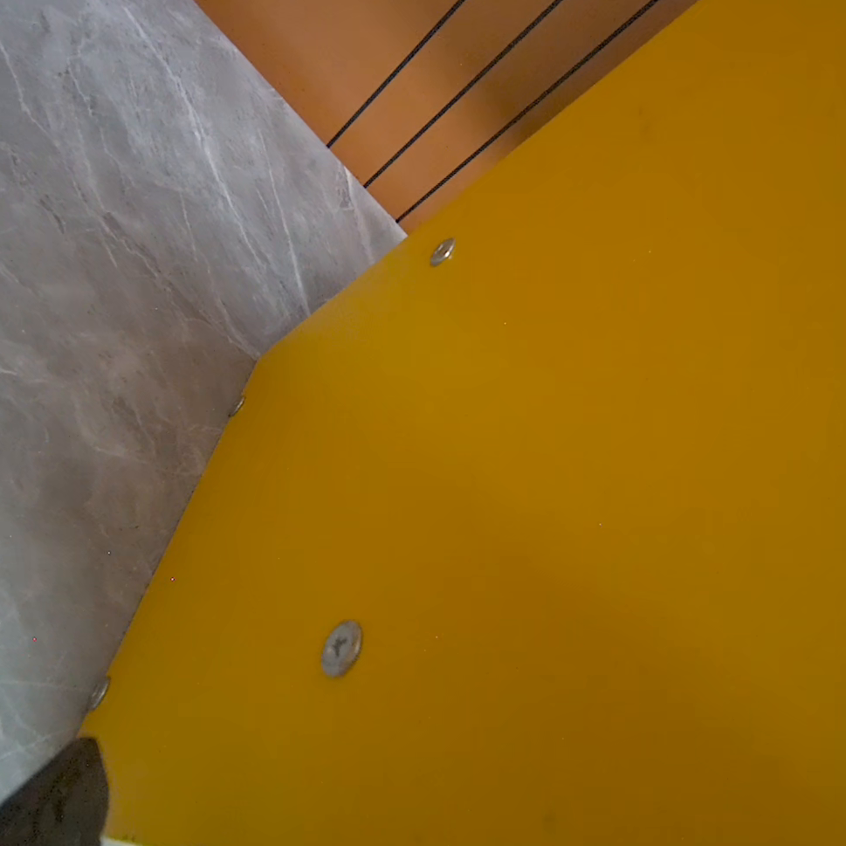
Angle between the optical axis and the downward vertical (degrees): 53°
